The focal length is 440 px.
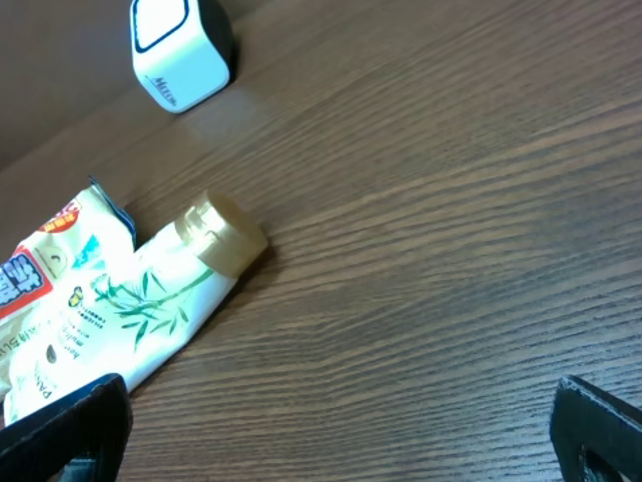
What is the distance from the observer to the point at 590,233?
17.1 cm

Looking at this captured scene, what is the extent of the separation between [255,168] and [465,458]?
243 mm

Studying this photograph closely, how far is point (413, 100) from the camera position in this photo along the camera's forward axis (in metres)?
0.274

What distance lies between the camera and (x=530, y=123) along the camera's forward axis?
21.5cm

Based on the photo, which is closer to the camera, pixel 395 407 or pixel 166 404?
pixel 395 407

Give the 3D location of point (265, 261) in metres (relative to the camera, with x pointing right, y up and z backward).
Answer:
(-0.033, -0.013, -0.268)

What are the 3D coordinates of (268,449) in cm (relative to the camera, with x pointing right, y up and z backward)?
(-2.4, -9.4, -19.8)

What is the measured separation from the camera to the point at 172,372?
25.9 centimetres

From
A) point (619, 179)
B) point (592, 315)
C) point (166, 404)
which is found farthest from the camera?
point (166, 404)

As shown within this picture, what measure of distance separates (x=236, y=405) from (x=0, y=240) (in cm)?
50.3

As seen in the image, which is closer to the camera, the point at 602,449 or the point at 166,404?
the point at 602,449

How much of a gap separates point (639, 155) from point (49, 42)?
695mm

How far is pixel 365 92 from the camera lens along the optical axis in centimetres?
30.8

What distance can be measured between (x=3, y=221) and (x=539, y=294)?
26.38 inches

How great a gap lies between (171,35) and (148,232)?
0.644 feet

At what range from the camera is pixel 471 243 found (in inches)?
7.79

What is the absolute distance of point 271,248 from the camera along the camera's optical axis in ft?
0.891

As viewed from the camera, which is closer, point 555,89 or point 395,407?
point 395,407

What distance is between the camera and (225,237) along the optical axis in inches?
9.44

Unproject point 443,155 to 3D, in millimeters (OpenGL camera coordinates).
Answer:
(67, 47, -236)

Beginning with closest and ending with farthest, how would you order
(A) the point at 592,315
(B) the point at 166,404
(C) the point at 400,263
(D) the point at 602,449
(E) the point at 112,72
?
(D) the point at 602,449 → (A) the point at 592,315 → (C) the point at 400,263 → (B) the point at 166,404 → (E) the point at 112,72

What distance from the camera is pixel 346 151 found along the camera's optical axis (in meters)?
0.282

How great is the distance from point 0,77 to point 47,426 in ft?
2.533
